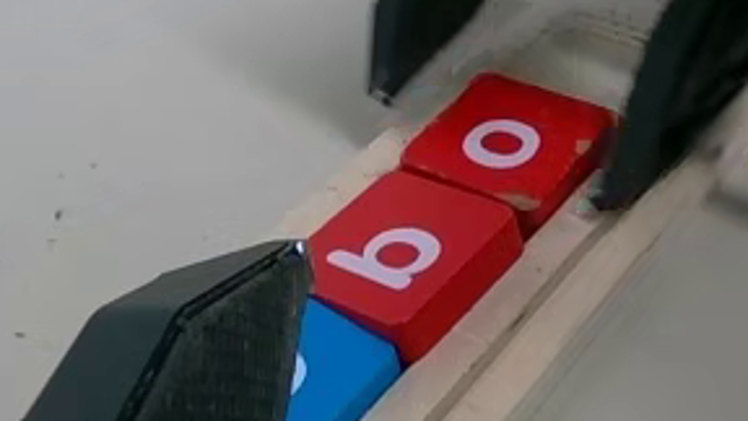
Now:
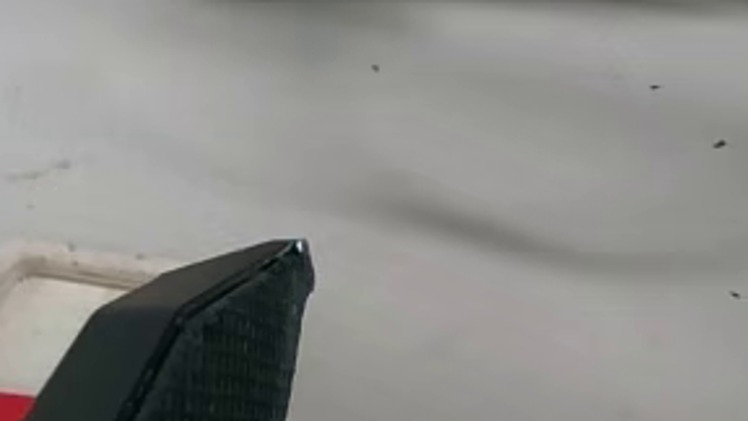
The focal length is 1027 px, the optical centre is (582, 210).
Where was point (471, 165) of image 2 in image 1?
out of view
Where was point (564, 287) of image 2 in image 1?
out of view
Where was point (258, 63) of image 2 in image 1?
out of view
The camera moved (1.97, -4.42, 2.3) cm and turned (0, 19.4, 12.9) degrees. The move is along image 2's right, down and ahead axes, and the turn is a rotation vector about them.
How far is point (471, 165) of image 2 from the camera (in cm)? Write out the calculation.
In image 1: out of view, so can't triangulate
Estimated depth ≈ 22.2 cm
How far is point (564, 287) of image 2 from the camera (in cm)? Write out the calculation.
In image 1: out of view, so can't triangulate
Estimated depth ≈ 19.9 cm
